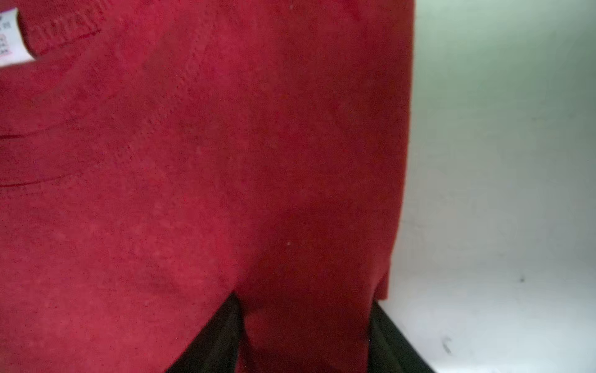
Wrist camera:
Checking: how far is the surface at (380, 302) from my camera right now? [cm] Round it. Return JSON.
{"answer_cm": 9}
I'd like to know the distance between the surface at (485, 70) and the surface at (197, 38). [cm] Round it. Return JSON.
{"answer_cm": 11}
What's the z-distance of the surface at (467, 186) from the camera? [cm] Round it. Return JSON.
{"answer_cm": 9}
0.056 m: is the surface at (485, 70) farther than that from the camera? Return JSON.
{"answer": true}
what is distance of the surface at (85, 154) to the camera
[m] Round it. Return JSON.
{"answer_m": 0.09}
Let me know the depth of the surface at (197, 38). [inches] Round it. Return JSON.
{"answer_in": 3}
